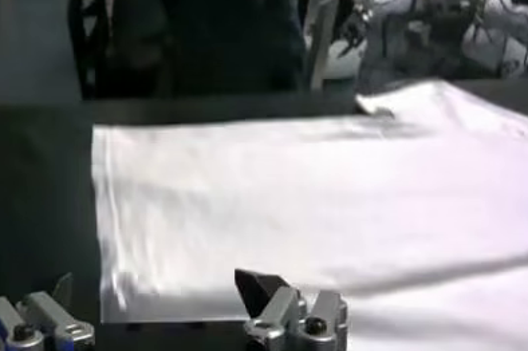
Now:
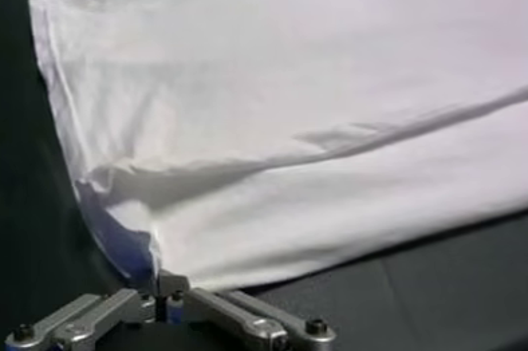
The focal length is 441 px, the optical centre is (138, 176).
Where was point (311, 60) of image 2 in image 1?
[368, 269]
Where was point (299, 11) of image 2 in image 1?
[351, 208]
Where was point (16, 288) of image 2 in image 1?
out of view
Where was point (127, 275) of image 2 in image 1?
out of view
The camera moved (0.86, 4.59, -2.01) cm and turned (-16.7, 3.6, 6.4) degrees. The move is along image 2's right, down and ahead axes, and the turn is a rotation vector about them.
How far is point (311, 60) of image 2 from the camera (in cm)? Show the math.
In image 1: (368, 269)
Lens distortion: small
Without the rotation = (368, 269) rotated by (16.7, -3.6, -6.4) degrees = (333, 115)
Parallax in y = 115 − 60 = 55 px
Pixels from centre = 115 − 176 = -61 px
Depth = (focal length × move down − pixels from centre × move ahead) ÷ parallax = (441 × 4.59 − (-61) × (-2.01)) ÷ 55 = (2024.19 − 122.61) ÷ 55 = 1901.58 ÷ 55 = 34.6 cm
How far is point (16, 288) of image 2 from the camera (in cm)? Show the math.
In image 1: out of view, so can't triangulate
Depth by eye ≈ 23.7 cm
